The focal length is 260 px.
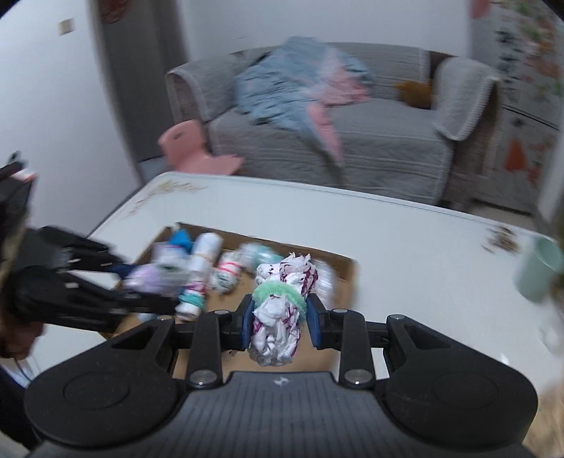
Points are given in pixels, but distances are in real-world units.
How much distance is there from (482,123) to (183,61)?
1851 millimetres

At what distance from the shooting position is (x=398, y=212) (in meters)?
0.43

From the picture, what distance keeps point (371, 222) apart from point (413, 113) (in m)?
0.92

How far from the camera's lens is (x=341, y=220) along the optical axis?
1.425 ft

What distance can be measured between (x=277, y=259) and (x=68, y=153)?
1288 millimetres

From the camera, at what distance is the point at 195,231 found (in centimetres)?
39.7

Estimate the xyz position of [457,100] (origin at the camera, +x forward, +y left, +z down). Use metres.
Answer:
(0.672, -0.624, -0.498)

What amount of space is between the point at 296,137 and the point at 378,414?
1.10 metres

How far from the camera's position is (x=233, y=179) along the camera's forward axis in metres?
0.58

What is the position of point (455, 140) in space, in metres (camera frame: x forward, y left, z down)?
(0.783, -0.662, -0.384)

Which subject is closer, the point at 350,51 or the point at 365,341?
the point at 365,341

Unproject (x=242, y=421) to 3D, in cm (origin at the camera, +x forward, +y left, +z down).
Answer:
(4.1, 0.8, 3.5)

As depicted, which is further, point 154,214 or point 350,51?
point 350,51

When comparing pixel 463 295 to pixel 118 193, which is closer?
pixel 463 295

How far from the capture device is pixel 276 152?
112.0cm

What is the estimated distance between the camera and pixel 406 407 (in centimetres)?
4.1

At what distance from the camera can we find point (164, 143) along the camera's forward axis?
97.4 centimetres

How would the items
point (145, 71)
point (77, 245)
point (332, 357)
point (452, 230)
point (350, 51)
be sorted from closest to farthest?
point (77, 245) < point (332, 357) < point (452, 230) < point (350, 51) < point (145, 71)

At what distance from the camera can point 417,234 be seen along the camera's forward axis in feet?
1.28

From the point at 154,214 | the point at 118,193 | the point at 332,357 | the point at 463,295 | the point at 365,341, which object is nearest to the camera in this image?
the point at 365,341

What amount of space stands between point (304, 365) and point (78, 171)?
1.38 metres

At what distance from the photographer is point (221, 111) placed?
1.25 m

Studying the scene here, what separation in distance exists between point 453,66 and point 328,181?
78.3 cm
